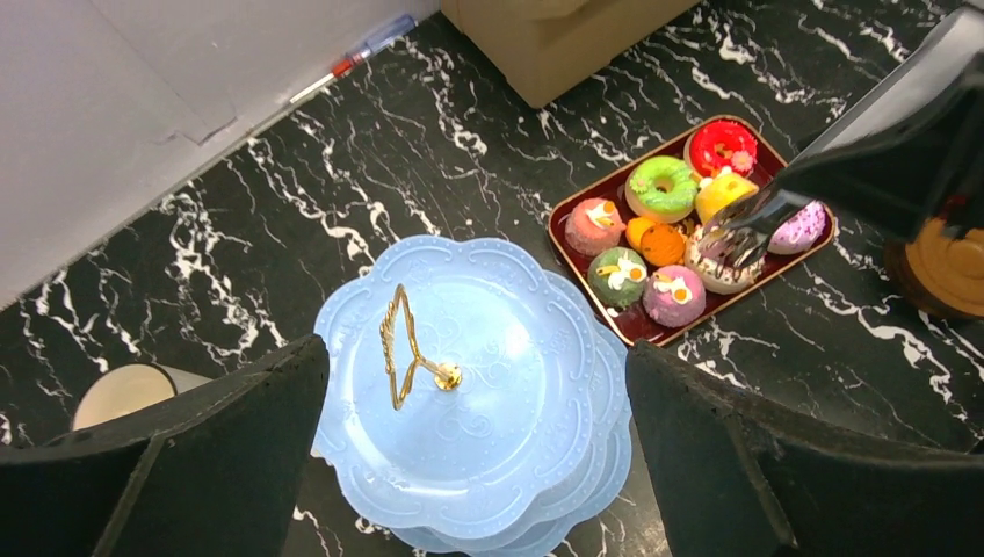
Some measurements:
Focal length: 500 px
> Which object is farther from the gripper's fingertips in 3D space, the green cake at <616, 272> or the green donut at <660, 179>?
green donut
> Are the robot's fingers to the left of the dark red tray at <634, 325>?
yes
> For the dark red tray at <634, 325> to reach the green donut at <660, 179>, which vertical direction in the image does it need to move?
up
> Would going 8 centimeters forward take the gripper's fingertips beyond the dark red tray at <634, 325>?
no
